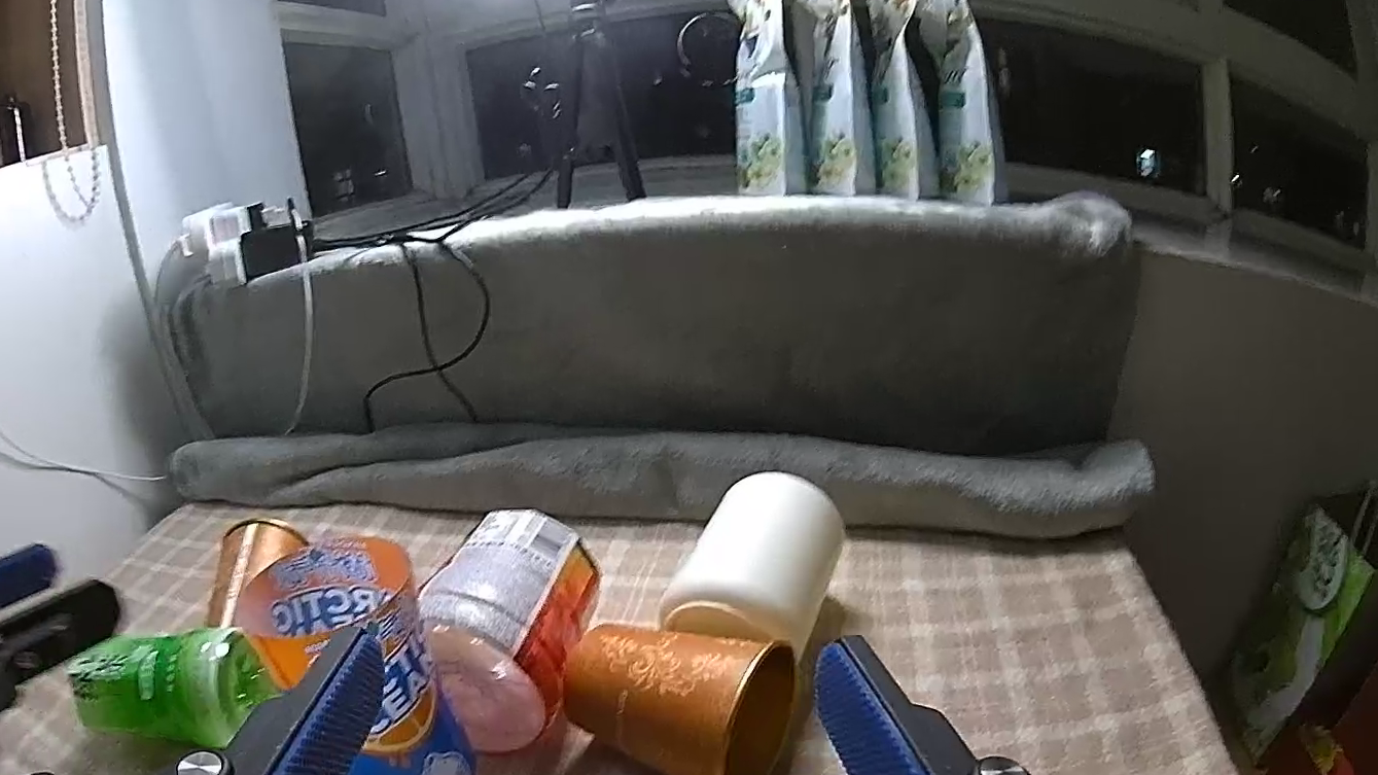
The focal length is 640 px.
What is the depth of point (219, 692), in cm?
25.2
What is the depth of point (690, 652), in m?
0.235
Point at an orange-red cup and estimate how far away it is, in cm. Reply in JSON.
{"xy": [702, 709], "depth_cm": 21.2}
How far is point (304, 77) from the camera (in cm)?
77.6
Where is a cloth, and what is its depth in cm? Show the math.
Pixel: (656, 477)
Endpoints: (662, 519), (664, 432)
Apparent span = √((664 - 662)² + (519 - 432)²) = 87 px
Real span ≈ 5.7 cm
Distance from the camera = focal length × real span / apparent span = 640 × 5.7 / 87 = 41.9 cm
